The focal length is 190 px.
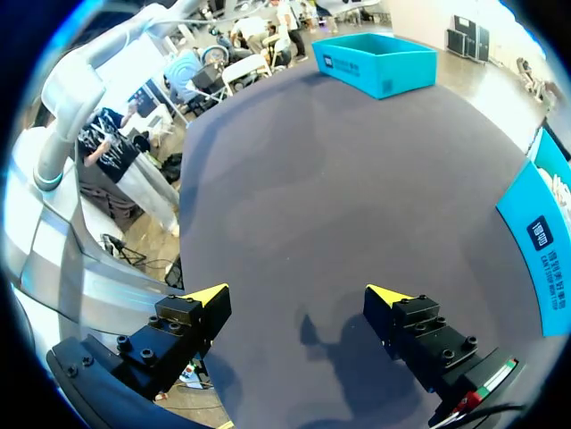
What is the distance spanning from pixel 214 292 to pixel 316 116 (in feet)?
1.585

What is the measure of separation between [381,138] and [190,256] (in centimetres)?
49.7

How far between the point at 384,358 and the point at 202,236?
41.7cm

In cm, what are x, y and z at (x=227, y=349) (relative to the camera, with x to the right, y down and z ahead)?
(-12.5, 22.9, 25.5)

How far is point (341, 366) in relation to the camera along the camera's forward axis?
20.2 cm

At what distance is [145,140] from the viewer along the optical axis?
2.509 metres

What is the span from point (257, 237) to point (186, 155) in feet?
1.677

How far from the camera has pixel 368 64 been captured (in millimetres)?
344

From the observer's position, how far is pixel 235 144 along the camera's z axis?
1.630 ft

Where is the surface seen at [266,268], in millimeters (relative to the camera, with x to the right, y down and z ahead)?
(-53, 82, 304)

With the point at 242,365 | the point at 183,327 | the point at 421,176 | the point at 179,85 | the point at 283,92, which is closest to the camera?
the point at 183,327

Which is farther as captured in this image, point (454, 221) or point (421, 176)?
point (421, 176)

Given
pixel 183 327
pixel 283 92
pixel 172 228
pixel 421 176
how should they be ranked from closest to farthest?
pixel 183 327
pixel 421 176
pixel 283 92
pixel 172 228

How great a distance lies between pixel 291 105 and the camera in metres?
0.510

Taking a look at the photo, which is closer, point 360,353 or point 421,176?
point 360,353

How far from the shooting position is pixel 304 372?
211 millimetres

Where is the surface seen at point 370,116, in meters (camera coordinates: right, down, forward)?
(0.182, -0.257, 0.393)

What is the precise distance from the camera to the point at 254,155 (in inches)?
17.40

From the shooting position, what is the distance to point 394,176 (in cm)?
30.7

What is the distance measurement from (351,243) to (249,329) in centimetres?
21.7

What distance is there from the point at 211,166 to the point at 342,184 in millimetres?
376

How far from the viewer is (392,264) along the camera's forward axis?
0.813 ft

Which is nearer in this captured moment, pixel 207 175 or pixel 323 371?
pixel 323 371
